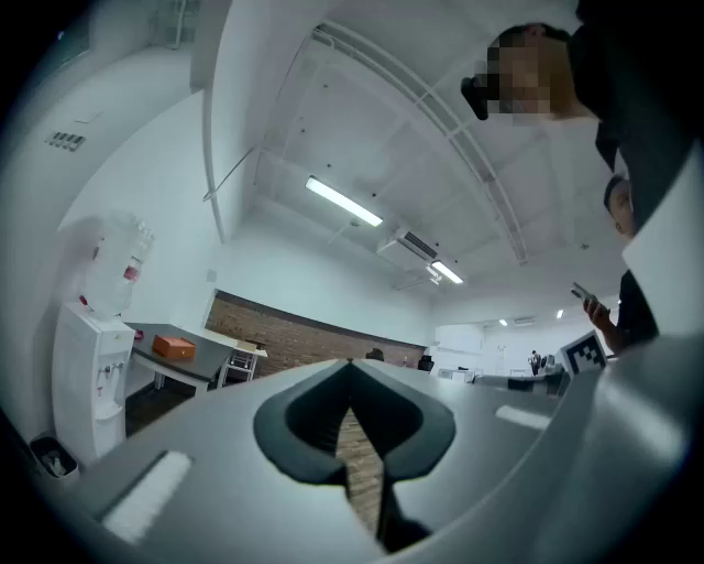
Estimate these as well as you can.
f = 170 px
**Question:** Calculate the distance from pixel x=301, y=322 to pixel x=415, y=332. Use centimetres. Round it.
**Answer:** 296

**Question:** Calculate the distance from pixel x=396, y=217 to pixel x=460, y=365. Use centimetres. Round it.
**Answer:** 563

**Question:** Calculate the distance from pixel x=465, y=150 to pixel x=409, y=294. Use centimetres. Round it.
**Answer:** 346

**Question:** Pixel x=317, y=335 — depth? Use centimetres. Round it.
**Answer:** 291

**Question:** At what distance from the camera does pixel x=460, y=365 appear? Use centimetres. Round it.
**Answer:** 487

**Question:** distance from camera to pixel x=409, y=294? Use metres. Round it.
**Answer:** 4.29

